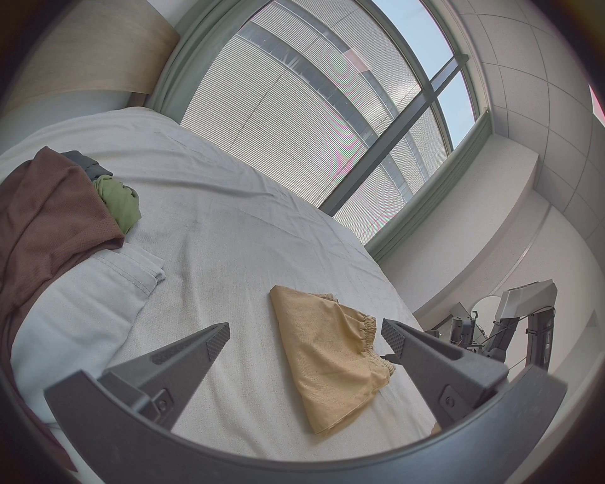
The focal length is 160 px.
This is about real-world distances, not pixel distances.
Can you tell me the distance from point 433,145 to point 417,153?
0.976 feet

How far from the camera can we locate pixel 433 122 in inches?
45.35

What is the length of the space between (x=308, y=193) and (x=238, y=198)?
96.3 cm

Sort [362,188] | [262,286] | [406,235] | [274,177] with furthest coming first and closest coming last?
1. [406,235]
2. [362,188]
3. [274,177]
4. [262,286]

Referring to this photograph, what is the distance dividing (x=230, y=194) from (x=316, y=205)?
107.7cm

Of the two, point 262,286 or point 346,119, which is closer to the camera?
point 262,286

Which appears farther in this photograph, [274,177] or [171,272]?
[274,177]

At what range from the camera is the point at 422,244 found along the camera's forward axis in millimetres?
1724

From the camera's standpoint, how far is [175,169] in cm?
38.1

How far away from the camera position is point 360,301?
0.550 meters

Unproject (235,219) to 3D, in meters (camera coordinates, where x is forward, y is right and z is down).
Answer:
(0.425, -0.182, -0.064)

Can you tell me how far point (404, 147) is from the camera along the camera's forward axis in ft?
4.110

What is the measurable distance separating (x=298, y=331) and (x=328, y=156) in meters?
1.320

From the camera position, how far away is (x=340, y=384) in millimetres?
209

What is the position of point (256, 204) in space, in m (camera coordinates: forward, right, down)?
(0.575, -0.169, -0.139)

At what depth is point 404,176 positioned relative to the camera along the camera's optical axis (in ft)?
4.766

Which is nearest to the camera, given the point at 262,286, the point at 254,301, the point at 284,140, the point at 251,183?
the point at 254,301

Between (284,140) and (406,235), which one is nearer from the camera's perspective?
(284,140)

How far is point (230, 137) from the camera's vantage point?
92.8 cm

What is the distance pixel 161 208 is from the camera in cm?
26.7

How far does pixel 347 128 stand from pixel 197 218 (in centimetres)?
130.7

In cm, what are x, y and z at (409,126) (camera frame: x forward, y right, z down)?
(109.1, 93.9, -101.8)

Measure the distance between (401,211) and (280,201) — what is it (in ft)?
4.942
